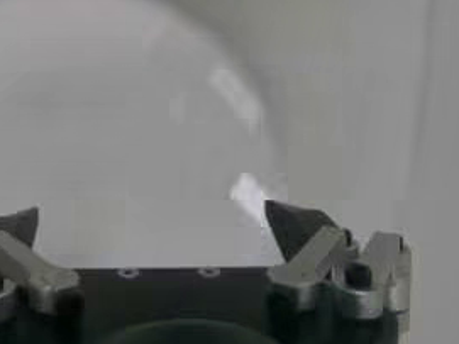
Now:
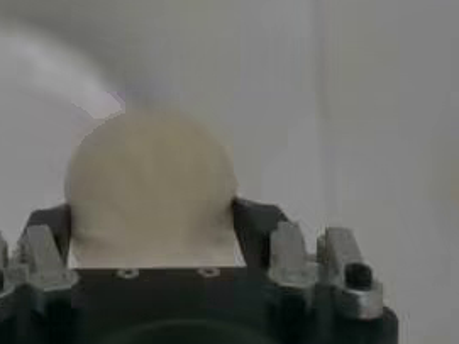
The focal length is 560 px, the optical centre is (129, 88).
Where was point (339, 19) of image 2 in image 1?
[453, 45]
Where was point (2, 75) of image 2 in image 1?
[139, 52]
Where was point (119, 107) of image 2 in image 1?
[239, 100]
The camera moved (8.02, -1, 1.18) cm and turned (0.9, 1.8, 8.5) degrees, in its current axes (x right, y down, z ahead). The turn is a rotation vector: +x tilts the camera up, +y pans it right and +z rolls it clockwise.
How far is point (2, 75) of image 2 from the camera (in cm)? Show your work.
Match in image 1: (139, 52)
Lens distortion: small
Without the rotation = (139, 52) rotated by (-0.9, -1.8, -8.5) degrees = (117, 61)
Disparity in x = 117 - 2 = 115 px
Pixels from centre = 117 - 129 = -12 px
Depth = (focal length * move right - pixels from centre * move ahead) / disparity = (560 * 8.02 - (-12) * 1.18) / 115 = (4491.2 - (-14.16)) / 115 = 4505.36 / 115 = 39.2 cm
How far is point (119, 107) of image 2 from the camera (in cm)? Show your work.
Match in image 1: (239, 100)
Lens distortion: small
Without the rotation = (239, 100) rotated by (-0.9, -1.8, -8.5) degrees = (222, 94)
Disparity in x = 222 - 119 = 103 px
Pixels from centre = 222 - 129 = 93 px
Depth = (focal length * move right - pixels from centre * move ahead) / disparity = (560 * 8.02 - 93 * 1.18) / 103 = (4491.2 - 109.74) / 103 = 4381.46 / 103 = 42.5 cm
